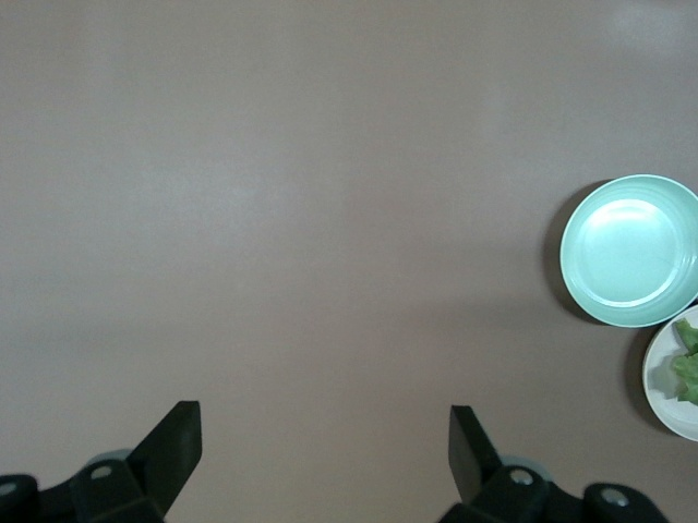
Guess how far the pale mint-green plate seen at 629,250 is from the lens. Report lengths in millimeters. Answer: 560 millimeters
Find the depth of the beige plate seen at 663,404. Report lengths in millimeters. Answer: 578 millimeters
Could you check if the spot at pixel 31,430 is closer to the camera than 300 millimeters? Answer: Nope
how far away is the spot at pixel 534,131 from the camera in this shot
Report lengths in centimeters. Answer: 55.1 centimeters
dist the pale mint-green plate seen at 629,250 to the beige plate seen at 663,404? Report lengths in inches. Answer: 8.7 inches
